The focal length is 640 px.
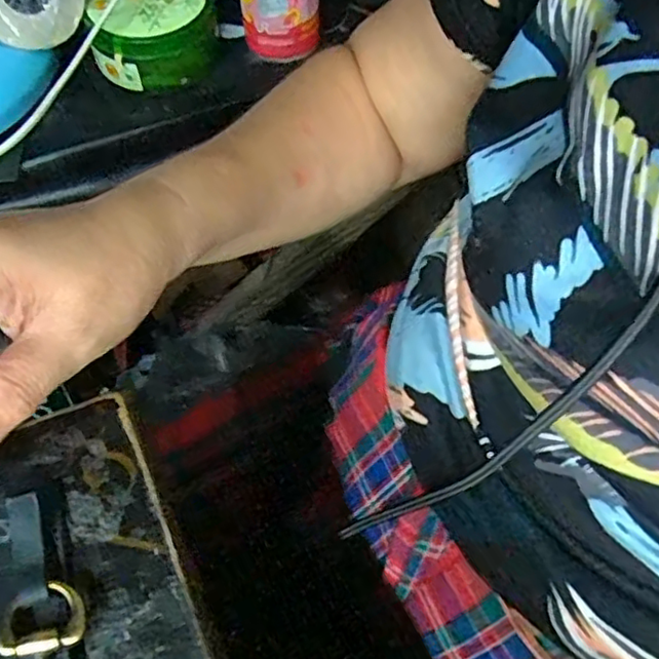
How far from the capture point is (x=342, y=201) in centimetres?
35.0

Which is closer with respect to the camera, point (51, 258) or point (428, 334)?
point (51, 258)

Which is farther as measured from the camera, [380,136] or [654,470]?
[380,136]

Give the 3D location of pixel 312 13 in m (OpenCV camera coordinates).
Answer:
(-0.014, -0.250, 0.489)

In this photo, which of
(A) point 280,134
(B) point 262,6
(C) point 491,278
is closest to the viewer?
(C) point 491,278

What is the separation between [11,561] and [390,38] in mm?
286

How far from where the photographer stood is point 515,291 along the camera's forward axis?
23.8 cm

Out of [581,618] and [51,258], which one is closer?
[51,258]

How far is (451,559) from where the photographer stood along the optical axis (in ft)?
0.993

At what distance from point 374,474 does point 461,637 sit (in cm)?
7.9

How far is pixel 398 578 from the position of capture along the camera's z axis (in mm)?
318

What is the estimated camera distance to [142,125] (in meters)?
0.484

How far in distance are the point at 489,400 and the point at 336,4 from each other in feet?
1.459

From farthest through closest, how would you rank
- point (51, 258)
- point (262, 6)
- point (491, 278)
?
point (262, 6) → point (491, 278) → point (51, 258)

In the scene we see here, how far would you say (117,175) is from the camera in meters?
0.488

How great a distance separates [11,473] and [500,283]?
190mm

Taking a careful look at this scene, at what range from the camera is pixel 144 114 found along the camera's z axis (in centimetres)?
48.7

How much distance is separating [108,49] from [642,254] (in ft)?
1.345

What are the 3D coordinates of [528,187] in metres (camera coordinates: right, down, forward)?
(0.070, -0.052, 0.234)

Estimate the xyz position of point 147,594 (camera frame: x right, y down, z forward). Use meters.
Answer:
(-0.059, 0.084, 0.205)

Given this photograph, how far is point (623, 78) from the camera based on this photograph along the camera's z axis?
0.200 metres

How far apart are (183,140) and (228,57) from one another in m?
0.079

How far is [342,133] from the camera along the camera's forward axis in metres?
0.334
